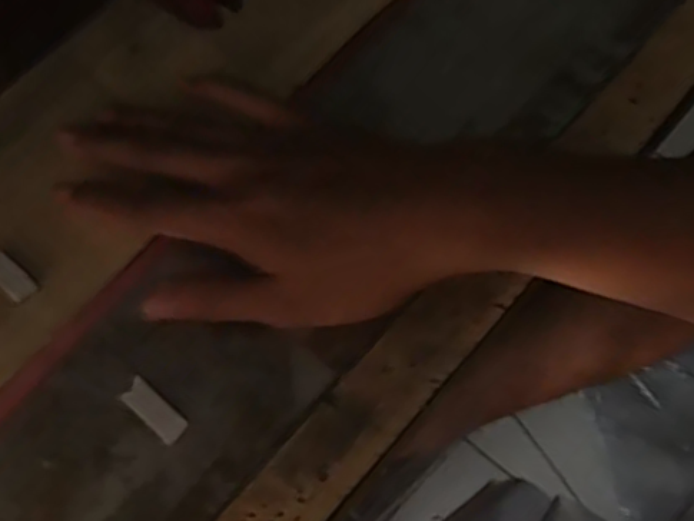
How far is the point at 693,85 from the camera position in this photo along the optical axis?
43.0 cm

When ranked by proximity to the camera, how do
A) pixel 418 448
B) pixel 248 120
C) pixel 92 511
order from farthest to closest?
pixel 418 448 > pixel 248 120 > pixel 92 511

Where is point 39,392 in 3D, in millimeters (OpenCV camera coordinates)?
(-132, 57, 364)

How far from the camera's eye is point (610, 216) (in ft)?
1.19

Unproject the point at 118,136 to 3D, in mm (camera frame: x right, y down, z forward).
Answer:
(-108, -59, 402)

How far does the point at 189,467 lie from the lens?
1.132 ft

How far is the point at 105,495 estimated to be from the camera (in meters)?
0.35

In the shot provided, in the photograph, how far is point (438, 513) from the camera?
1.20m

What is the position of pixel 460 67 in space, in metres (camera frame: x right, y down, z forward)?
(0.058, -0.098, 0.436)

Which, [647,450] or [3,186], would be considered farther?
[647,450]

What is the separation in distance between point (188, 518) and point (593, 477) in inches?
38.06

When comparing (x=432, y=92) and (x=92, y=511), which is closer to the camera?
(x=92, y=511)

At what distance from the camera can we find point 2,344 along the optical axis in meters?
0.37

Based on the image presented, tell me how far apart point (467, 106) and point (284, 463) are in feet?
0.64

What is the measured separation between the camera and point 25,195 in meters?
0.40

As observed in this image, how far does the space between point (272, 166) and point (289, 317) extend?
64 mm

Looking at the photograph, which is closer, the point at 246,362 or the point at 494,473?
the point at 246,362

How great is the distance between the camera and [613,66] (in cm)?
43.5

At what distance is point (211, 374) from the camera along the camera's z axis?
36.2 cm

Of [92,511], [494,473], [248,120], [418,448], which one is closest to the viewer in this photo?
[92,511]

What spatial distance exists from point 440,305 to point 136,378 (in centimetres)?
13.5

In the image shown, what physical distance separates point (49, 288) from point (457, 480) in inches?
37.89

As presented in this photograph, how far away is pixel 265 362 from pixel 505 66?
0.654 ft
